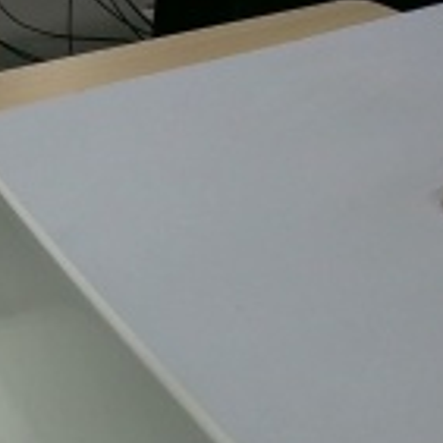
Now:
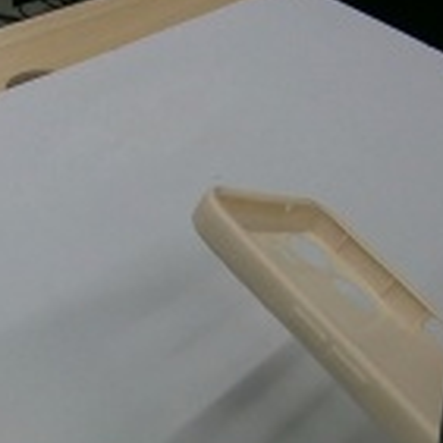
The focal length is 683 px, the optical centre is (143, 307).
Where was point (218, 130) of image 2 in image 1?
[388, 96]
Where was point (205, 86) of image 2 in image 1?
[373, 69]
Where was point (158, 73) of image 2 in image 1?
[333, 59]
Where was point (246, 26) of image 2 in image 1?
[404, 33]
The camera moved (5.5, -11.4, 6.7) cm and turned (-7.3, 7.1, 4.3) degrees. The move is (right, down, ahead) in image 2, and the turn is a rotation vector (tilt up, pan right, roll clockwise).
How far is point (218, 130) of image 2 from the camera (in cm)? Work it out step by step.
Same point in image 1: (388, 96)
Lens distortion: small
With the camera's turn undone = (388, 96) rotated by (7.3, -7.1, -4.3) degrees = (286, -10)
Parallax in y = -10 − 130 = -140 px
Pixels from centre = -10 − 307 = -317 px
Depth = (focal length × move down − pixels from centre × move ahead) ÷ parallax = (683 × (-11.4) − (-317) × 6.7) ÷ (-140) = (-7786.2 − (-2123.9)) ÷ (-140) = -5662.3 ÷ (-140) = 40.4 cm
